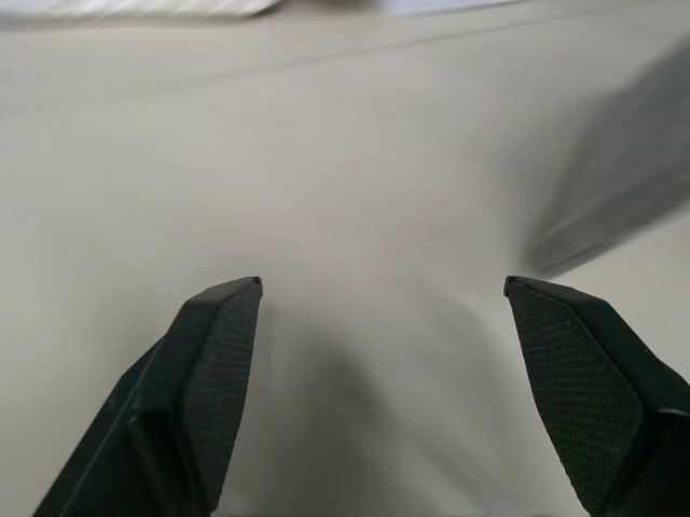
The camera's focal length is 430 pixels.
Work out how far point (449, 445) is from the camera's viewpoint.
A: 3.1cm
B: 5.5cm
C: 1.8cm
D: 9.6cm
D
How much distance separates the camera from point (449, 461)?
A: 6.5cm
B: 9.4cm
B
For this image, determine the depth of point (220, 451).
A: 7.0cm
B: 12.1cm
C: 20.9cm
A
